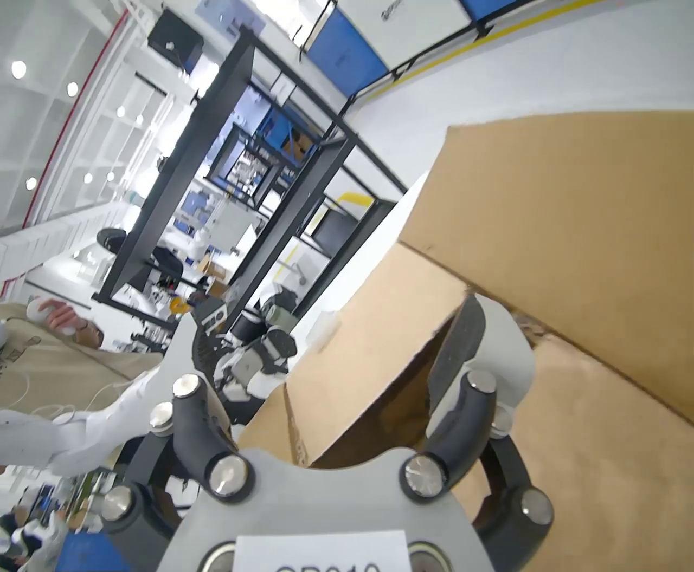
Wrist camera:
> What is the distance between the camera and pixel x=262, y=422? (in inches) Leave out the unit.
12.9
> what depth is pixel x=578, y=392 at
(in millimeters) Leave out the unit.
122
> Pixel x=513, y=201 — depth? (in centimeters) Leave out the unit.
17.7
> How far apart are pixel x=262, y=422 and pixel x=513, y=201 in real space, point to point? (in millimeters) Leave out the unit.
354
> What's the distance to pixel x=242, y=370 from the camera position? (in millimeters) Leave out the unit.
396
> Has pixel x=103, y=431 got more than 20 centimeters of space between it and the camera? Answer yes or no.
yes
